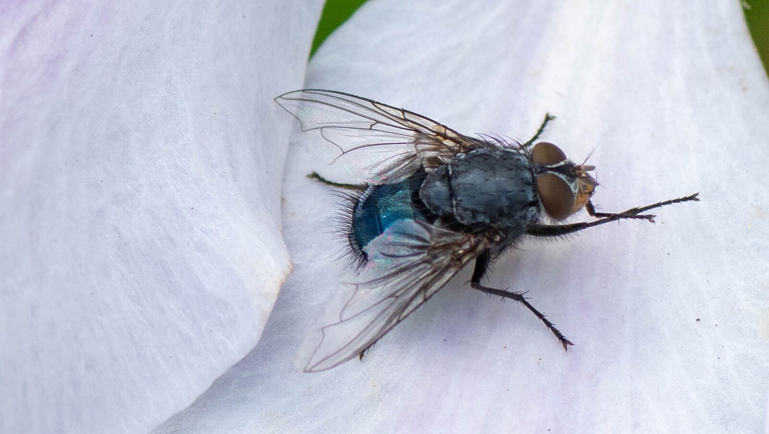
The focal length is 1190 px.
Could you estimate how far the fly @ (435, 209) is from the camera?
2 in
